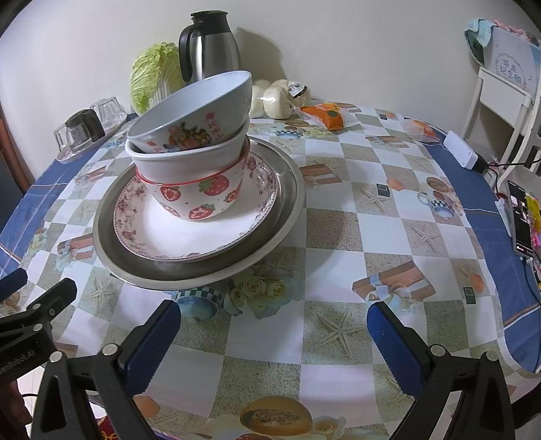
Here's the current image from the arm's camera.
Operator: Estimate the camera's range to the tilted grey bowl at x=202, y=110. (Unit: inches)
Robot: ~4.9 in
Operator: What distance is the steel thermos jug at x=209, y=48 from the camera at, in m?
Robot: ~0.367 m
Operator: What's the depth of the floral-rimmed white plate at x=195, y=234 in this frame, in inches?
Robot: ~8.3 in
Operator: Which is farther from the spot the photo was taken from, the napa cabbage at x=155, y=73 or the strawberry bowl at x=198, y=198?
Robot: the napa cabbage
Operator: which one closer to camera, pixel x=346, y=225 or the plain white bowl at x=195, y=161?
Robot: the plain white bowl at x=195, y=161
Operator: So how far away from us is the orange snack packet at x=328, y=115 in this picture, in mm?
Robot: ~412 mm
